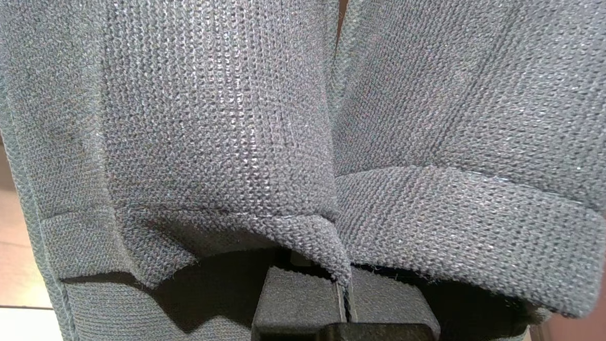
Let me know the depth of pixel (605,331). Reply in plain English.
Answer: The z-distance from the camera to pixel (605,331) is 54.1 cm.
Estimate the distance from the camera to pixel (5,210). Reply in plain English.
Answer: Pixel (5,210) is at a depth of 74.4 cm.
How far is pixel (26,276) from me, looking through this camera? Reply in plain English.
Answer: The distance from the camera to pixel (26,276) is 66.3 cm.
What distance separates pixel (11,300) from the camera? Reply in plain English.
Answer: The range from the camera to pixel (11,300) is 63.6 cm.
Q: distance between pixel (26,276) and pixel (11,300)? Reply in plain English.
Answer: The vector from pixel (26,276) to pixel (11,300) has a length of 4.7 cm.
